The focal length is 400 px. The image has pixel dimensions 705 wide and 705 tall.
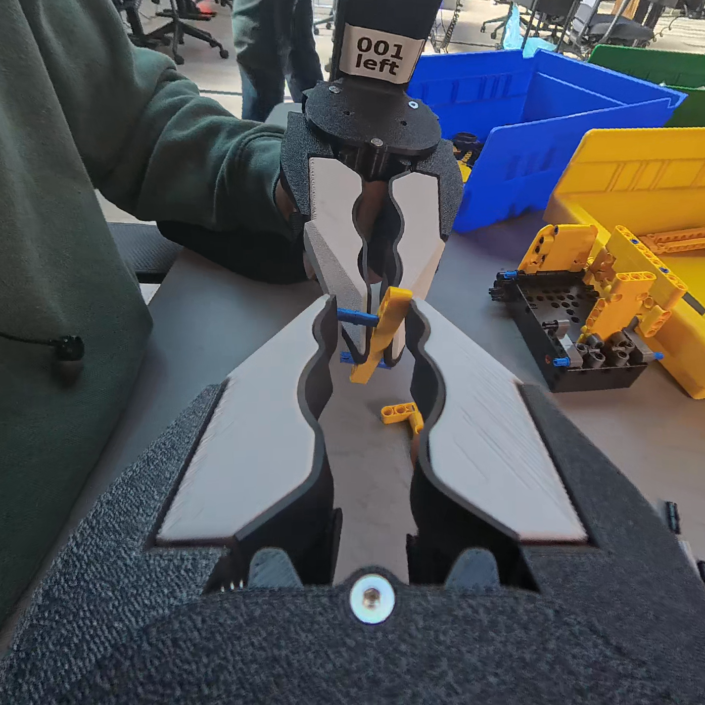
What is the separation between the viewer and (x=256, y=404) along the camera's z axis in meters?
0.090

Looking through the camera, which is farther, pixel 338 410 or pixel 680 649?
pixel 338 410

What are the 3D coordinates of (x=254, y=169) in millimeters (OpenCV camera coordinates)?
(-71, -137, 297)

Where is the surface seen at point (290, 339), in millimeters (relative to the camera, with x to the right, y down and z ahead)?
(-16, -4, 111)

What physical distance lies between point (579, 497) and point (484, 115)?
0.597m

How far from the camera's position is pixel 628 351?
24.3 centimetres

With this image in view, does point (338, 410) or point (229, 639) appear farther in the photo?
point (338, 410)

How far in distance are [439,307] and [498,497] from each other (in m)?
0.257

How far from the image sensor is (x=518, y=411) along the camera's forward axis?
85 mm

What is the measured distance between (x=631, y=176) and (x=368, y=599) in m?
0.422

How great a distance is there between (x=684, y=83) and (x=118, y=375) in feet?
2.730

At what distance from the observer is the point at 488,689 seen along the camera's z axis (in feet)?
0.145

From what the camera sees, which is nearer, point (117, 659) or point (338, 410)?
point (117, 659)

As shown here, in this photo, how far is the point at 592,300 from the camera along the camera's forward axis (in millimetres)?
285

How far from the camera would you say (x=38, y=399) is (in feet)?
0.640

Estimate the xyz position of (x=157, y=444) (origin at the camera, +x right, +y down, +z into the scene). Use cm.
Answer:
(-3.8, 1.8, 8.1)

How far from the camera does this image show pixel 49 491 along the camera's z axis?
0.194 metres

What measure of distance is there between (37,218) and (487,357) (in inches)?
9.04

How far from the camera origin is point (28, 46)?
209 millimetres

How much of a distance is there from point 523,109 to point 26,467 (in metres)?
0.669

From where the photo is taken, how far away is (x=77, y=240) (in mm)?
230
